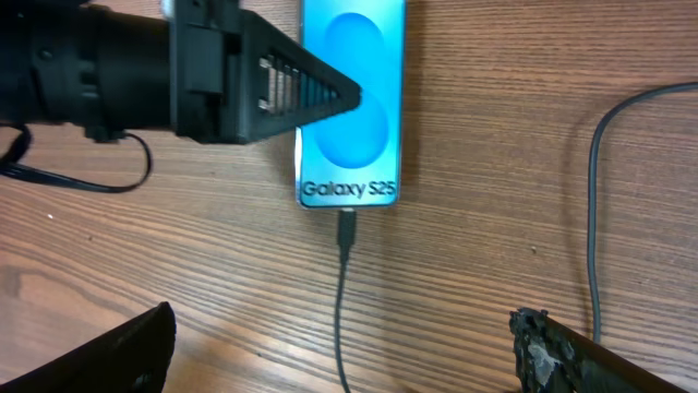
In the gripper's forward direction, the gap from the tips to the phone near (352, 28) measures 18.5 cm.
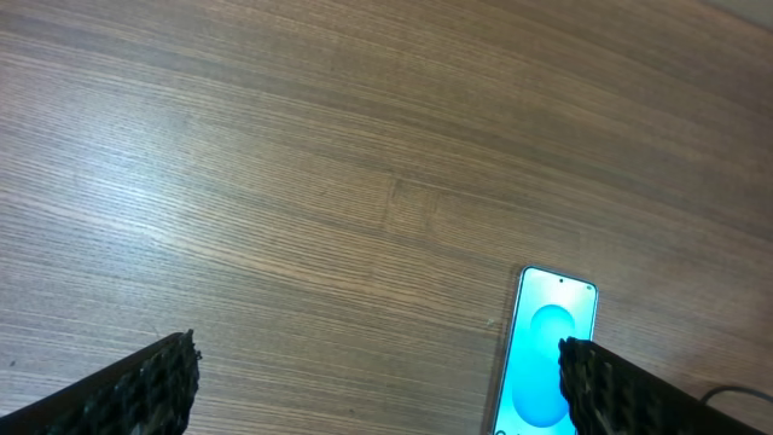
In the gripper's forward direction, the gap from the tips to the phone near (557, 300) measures 18.9 cm.
